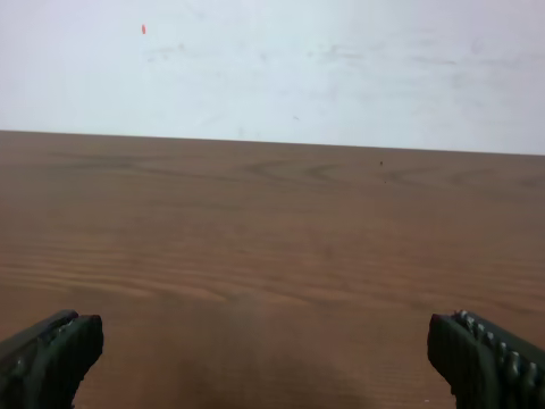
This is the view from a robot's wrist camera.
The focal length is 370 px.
The distance from the camera to point (362,301) is 32cm.
The actual distance between point (7,230) and point (411,198) is close to 47cm.
Of the pair point (265,134) and point (344,360), the one farther out is point (265,134).
Looking at point (411,198) and point (56,215), the one further back is point (411,198).
